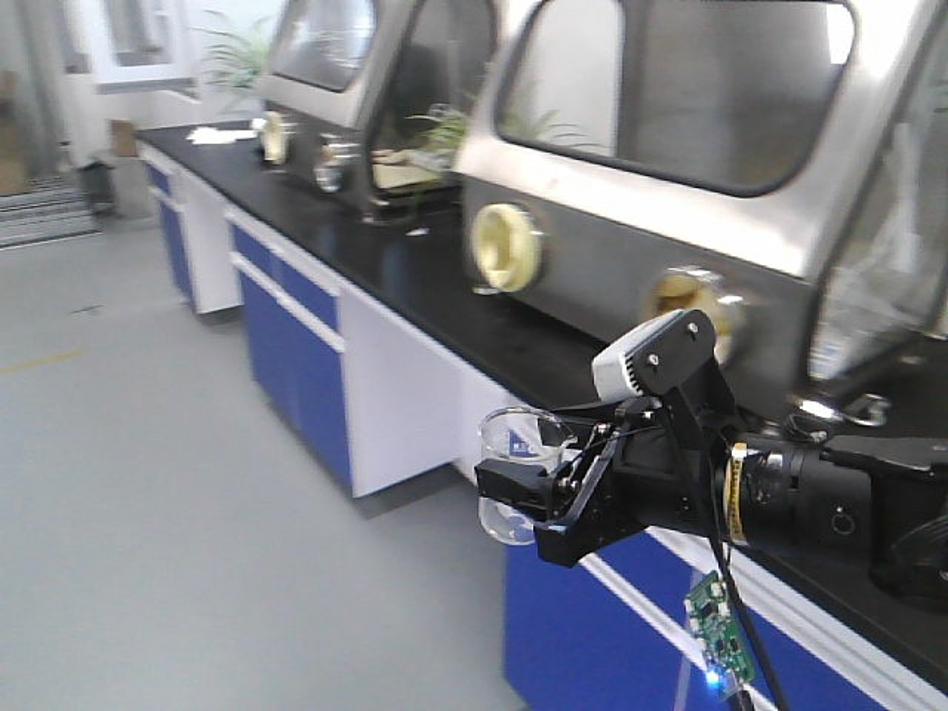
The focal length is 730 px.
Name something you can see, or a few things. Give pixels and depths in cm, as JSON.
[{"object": "clear glass beaker", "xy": [550, 434], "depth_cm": 48.3}, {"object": "blue white lab bench", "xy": [384, 334], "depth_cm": 181.8}]
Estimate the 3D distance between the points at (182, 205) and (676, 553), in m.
2.570
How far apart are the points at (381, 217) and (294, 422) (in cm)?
65.5
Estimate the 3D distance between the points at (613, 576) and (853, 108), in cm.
68.3
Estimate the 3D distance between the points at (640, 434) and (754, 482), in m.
0.063
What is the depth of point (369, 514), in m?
2.008
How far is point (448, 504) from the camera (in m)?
2.034
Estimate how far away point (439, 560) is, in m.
1.876
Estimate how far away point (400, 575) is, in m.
1.826
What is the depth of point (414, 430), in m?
1.994
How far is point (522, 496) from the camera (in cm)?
42.1
